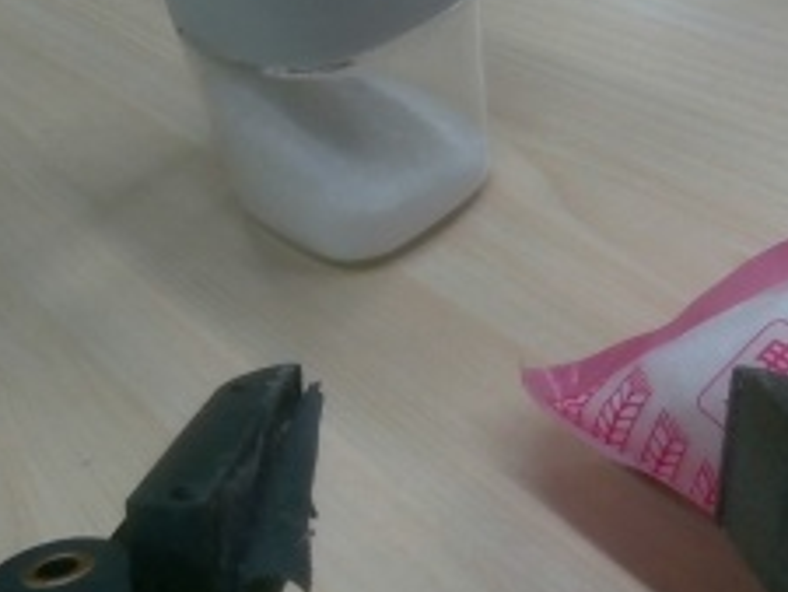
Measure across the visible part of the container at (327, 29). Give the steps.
Real span ≈ 7.9 cm
Edge pixels: (208, 103), (481, 103)
Span in the image = 481 - 208 = 273 px
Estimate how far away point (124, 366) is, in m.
0.223
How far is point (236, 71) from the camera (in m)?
0.191
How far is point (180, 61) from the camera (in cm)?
33.5
